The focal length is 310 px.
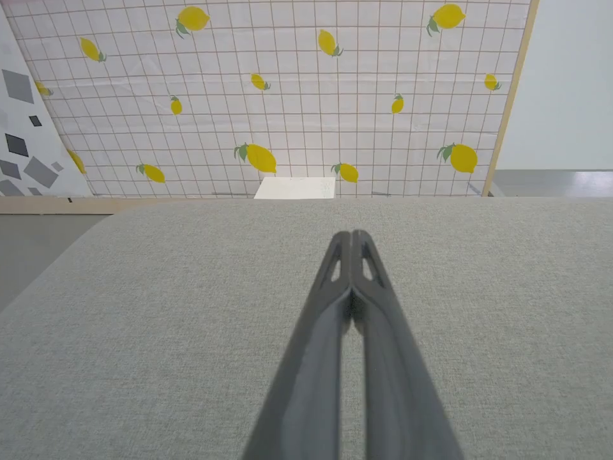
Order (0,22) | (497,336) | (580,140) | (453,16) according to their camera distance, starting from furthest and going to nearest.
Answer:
(580,140)
(0,22)
(453,16)
(497,336)

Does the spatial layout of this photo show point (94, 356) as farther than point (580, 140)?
No

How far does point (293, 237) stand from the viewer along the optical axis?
363 mm

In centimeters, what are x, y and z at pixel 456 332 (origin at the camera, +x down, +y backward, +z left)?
(8.2, -23.9, -11.9)

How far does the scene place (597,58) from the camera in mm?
789

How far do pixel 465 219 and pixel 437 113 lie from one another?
0.55 meters

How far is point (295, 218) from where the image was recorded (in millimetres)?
400

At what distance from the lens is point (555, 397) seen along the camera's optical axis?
19.2 centimetres

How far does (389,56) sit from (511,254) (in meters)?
0.62

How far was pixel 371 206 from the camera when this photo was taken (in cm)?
40.6

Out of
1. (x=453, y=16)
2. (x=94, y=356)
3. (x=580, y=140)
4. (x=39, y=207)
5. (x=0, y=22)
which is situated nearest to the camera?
(x=94, y=356)

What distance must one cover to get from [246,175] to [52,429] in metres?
0.82

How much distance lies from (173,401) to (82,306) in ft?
0.51

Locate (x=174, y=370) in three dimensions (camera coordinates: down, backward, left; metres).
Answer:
(0.104, -0.244, 0.098)

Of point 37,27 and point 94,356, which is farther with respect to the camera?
point 37,27

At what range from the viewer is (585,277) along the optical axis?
267 millimetres

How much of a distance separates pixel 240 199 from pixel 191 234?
0.09 m

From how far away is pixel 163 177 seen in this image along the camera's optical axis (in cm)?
101.8

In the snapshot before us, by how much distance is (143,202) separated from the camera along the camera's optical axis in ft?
3.52

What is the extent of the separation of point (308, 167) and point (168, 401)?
0.78m

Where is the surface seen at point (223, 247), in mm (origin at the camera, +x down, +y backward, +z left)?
(19, -362, 93)

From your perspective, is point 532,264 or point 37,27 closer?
point 532,264

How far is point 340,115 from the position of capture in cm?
82.9
